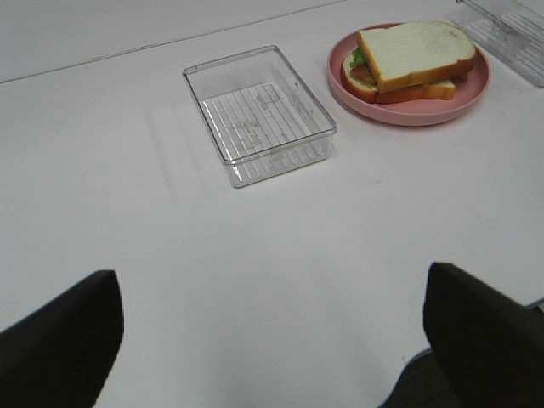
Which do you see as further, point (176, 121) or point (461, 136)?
point (176, 121)

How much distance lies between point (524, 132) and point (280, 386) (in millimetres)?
410

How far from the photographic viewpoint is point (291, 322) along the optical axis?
368 mm

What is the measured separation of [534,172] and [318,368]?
0.325m

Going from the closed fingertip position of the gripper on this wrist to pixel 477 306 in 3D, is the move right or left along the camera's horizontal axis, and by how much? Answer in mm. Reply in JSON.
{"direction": "right", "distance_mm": 46}

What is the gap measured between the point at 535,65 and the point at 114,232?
56.4 centimetres

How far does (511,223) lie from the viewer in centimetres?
42.4

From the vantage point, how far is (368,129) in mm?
526

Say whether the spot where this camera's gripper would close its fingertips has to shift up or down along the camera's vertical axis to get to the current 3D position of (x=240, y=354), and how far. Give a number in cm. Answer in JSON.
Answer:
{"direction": "down", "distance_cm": 10.9}

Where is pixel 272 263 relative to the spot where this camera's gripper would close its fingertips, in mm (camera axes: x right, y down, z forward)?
(2, 44, 287)

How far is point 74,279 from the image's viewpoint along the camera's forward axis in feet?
1.338

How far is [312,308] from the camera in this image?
37.5 cm

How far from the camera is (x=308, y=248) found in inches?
16.39

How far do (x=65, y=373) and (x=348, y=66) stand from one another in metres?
0.547

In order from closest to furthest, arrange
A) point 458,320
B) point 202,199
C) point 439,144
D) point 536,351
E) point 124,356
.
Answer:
1. point 536,351
2. point 458,320
3. point 124,356
4. point 202,199
5. point 439,144

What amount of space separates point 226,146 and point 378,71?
21.0 centimetres

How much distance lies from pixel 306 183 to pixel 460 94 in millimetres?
250

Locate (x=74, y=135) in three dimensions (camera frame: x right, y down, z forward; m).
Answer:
(-0.254, -0.065, 0.547)

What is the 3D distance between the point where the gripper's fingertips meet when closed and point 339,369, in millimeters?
255

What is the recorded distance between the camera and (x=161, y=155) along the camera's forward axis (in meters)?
0.515

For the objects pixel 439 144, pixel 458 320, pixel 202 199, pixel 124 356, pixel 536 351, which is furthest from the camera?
pixel 439 144

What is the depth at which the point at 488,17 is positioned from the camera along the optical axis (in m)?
0.613

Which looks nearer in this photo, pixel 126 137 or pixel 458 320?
pixel 458 320

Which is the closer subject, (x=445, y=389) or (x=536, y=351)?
(x=536, y=351)

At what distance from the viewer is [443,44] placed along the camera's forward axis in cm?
54.5

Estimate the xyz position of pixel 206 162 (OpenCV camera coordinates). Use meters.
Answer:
(-0.076, -0.027, 0.503)

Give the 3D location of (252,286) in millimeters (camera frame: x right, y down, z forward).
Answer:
(-17, 95, 392)
